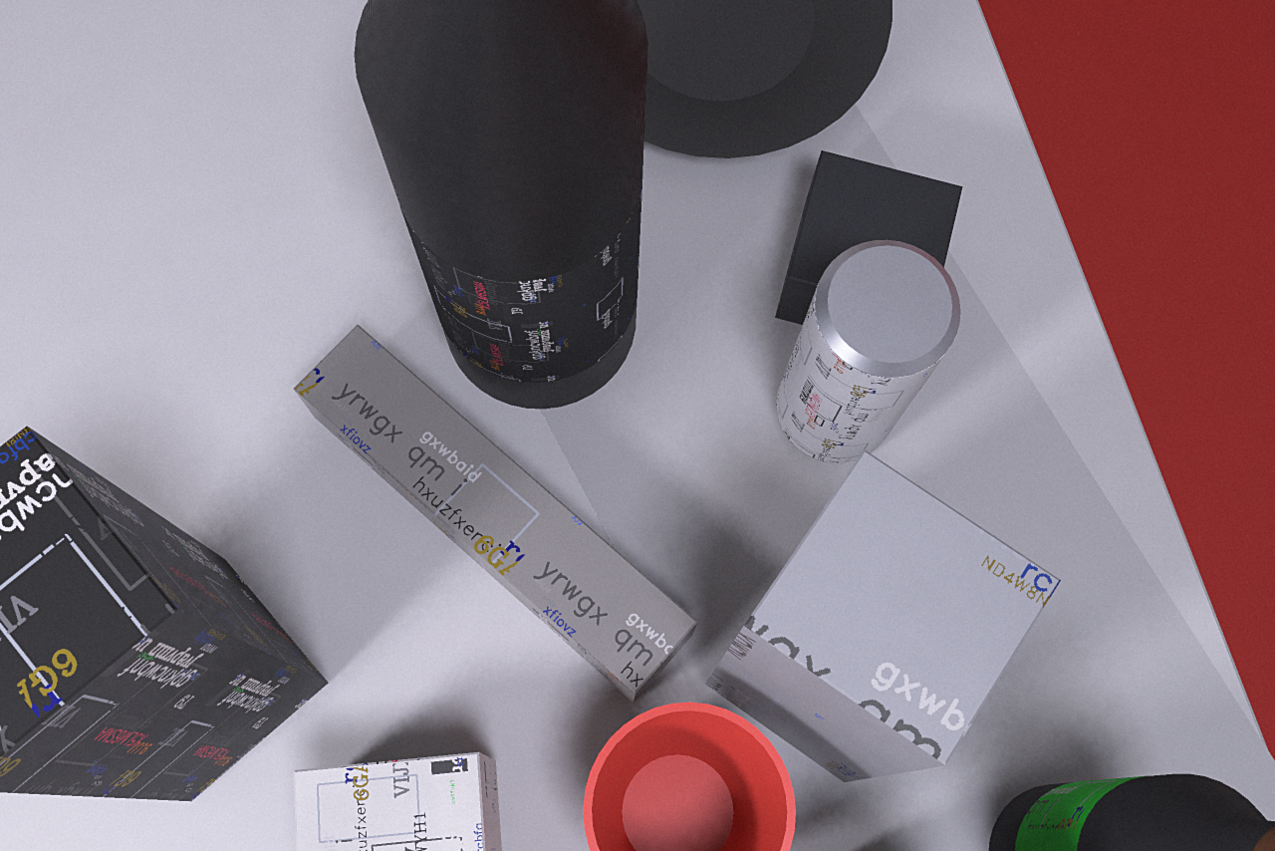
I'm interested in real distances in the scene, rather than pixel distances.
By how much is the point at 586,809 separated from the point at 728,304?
25.3 centimetres

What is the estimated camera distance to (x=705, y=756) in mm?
576

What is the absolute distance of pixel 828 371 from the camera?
52.3 cm

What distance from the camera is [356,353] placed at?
590 millimetres

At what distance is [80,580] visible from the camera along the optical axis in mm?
391

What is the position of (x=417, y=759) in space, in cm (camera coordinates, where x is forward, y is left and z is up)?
(51.4, 8.0, -12.2)

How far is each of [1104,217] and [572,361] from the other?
1.02 metres

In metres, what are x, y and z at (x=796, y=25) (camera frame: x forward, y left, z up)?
(0.682, -0.077, 0.195)

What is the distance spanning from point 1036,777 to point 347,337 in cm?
34.5

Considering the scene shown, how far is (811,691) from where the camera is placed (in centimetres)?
44.4

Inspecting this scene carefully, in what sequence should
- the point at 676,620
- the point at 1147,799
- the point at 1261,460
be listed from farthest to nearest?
the point at 1261,460
the point at 676,620
the point at 1147,799

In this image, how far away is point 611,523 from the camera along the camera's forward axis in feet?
2.03

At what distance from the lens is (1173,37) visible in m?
1.50

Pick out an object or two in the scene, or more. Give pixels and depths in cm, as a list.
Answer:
- can (866, 349): 50.0 cm

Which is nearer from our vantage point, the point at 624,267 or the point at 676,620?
the point at 624,267

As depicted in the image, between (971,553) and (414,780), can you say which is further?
(414,780)

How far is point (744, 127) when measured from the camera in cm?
65.8

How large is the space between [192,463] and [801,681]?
31.5 centimetres
